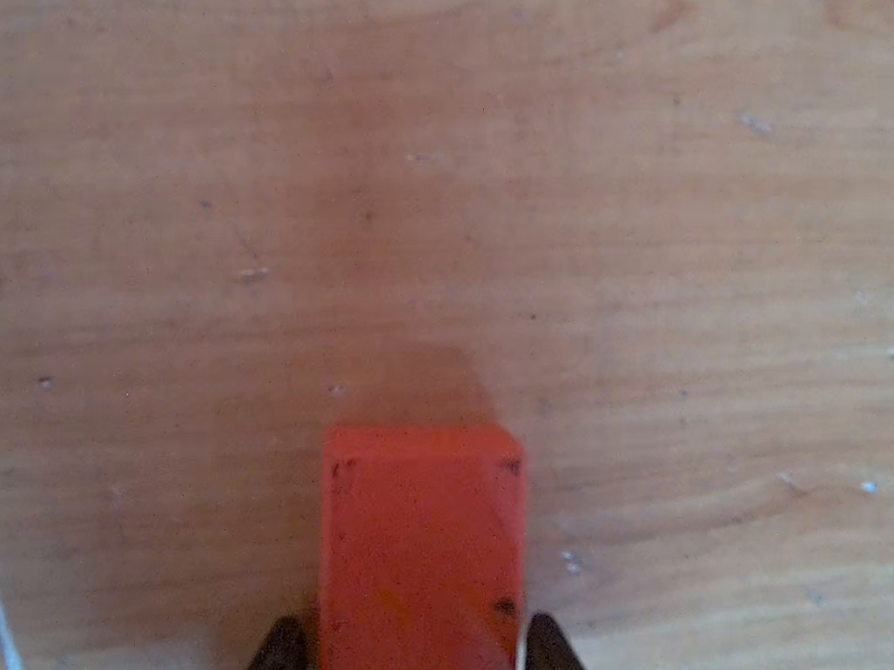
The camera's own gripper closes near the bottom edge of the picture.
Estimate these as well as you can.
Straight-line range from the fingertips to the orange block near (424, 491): 3.2 cm.
